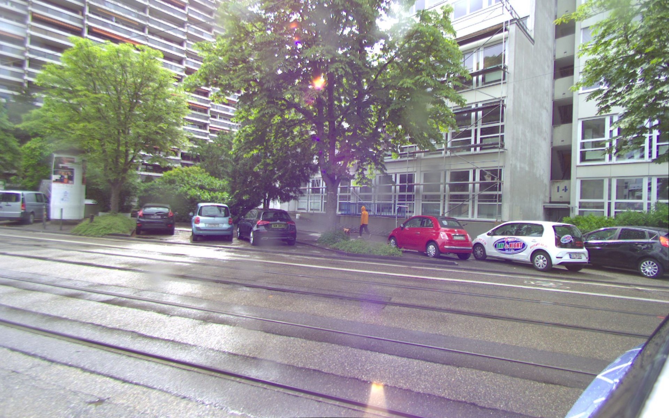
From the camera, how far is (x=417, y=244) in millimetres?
12525

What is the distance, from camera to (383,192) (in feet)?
80.8

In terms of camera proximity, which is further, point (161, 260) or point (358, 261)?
point (358, 261)

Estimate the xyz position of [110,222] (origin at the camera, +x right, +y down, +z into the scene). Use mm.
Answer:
(-10067, 759, 15886)

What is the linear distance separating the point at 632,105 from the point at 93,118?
84.4ft

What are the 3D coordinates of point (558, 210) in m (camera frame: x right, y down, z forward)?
(15.59, 0.35, 23.63)

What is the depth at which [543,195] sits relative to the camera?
22577 millimetres

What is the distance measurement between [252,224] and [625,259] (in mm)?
12351

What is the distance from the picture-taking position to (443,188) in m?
21.4

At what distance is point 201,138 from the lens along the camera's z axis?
59.2 meters

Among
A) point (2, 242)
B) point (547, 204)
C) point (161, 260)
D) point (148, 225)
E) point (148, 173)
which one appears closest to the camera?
point (161, 260)

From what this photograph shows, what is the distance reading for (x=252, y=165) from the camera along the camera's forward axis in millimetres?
19196

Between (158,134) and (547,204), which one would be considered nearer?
(158,134)

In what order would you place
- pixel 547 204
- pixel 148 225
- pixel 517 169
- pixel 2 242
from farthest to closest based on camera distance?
pixel 547 204
pixel 517 169
pixel 148 225
pixel 2 242

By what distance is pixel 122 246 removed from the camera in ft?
37.8

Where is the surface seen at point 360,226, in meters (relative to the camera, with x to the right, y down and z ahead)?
(1.73, 1.18, 19.36)

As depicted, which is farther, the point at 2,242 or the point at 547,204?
the point at 547,204

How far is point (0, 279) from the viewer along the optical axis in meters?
5.95

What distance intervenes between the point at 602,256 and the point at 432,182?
10.9m

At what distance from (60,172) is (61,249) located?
12.1 m

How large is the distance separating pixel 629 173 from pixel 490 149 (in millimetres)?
8450

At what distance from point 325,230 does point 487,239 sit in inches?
261

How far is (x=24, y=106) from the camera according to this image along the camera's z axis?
3915 cm
